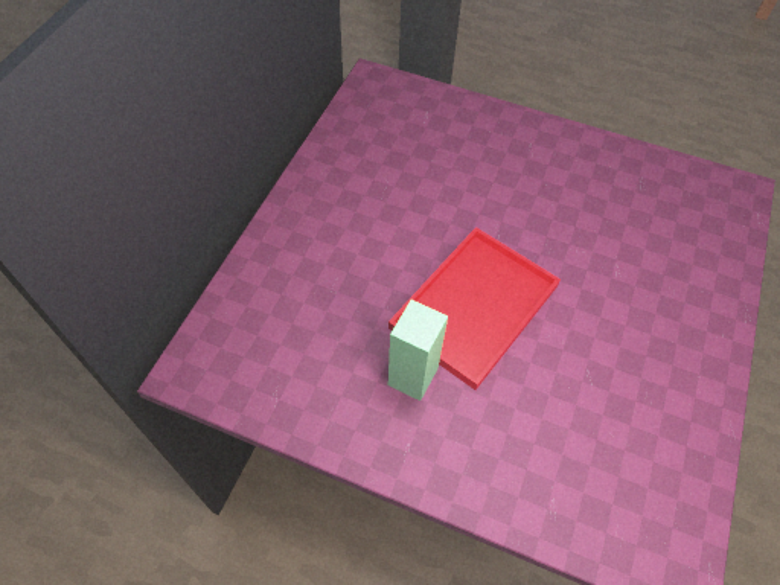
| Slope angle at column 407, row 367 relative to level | 90 deg |
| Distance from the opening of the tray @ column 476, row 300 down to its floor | 18 mm |
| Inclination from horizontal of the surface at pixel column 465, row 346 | 0 deg |
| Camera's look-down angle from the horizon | 58 deg |
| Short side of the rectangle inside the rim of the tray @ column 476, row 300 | 171 mm |
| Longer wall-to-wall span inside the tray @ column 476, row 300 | 249 mm |
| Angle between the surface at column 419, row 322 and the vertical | 90 deg |
